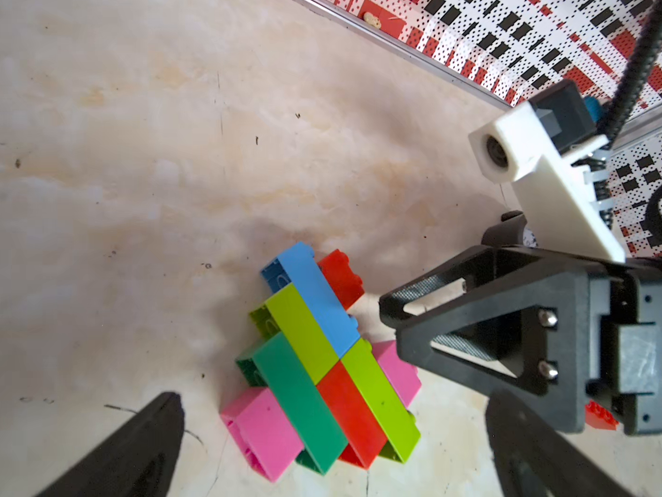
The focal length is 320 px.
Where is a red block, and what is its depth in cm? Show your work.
Pixel: (338, 390)
Edges: (322, 379), (372, 462)
Apparent span = √((372 − 322)² + (462 − 379)²) = 97 px
Real span ≈ 4.8 cm
Depth = focal length × real span / apparent span = 320 × 4.8 / 97 = 15.8 cm
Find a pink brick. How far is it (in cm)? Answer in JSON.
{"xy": [254, 418], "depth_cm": 14.4}
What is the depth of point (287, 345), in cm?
16.3
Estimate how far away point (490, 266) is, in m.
0.19
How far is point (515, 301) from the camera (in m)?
0.14
